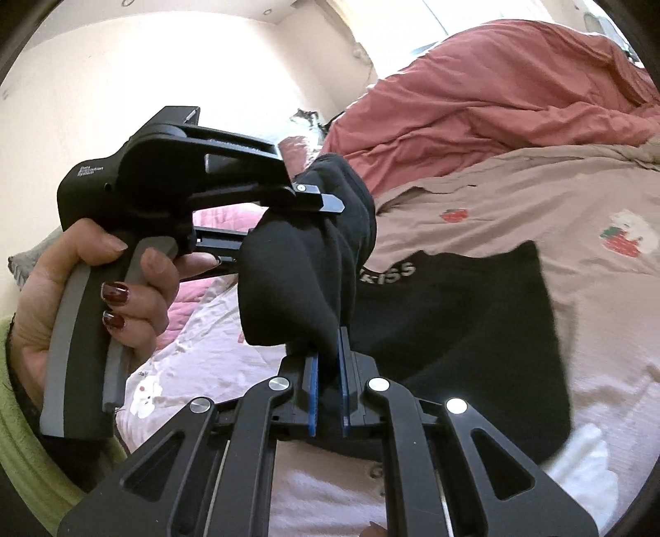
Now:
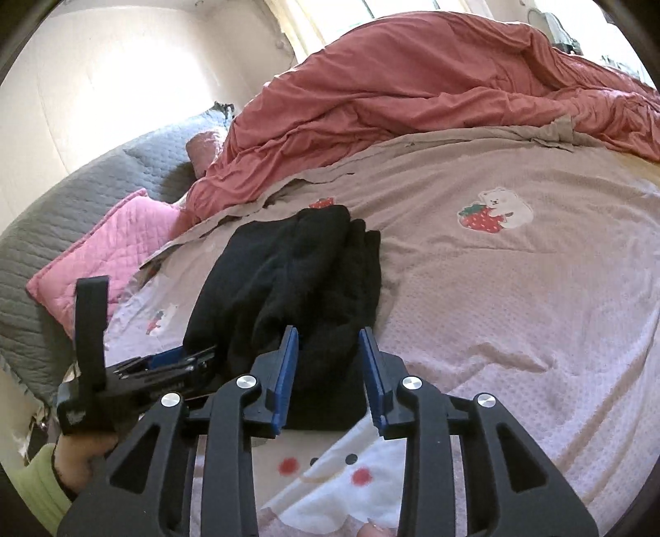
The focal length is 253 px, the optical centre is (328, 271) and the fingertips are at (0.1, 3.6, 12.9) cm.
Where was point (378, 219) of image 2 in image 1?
[523, 235]
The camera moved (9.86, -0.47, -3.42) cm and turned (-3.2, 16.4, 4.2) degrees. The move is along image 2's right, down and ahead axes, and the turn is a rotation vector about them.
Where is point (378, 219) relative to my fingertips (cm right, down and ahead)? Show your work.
Same point in image 1: (523, 235)
Lens distortion: too large to triangulate
Depth ~ 34.1 cm
Right of the camera ~ 7.0 cm
Down from the camera ~ -7.3 cm
From the fingertips = (right, down, depth) - fingertips = (7.0, -7.3, 34.1) - (0.1, 3.6, 12.9) = (6.9, -10.9, 21.2) cm
Would closing now pinch that exact spot? no
